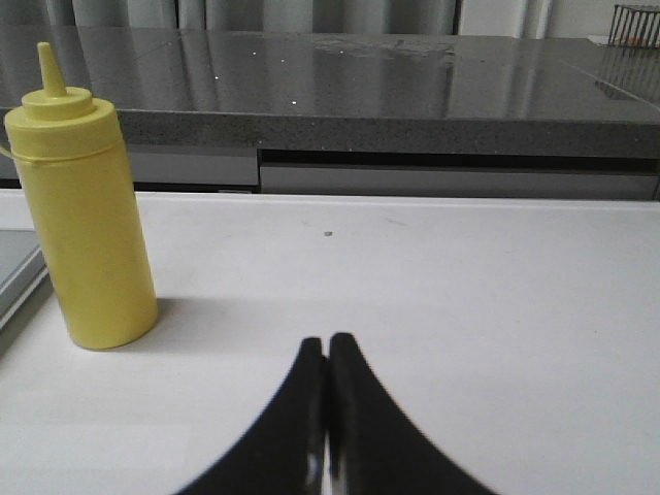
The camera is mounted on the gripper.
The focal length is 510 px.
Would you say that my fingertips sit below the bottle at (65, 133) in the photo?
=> Yes.
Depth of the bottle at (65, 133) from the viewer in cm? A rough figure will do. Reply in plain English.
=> Around 28 cm.
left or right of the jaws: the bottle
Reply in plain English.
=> Left, as far as I can tell.
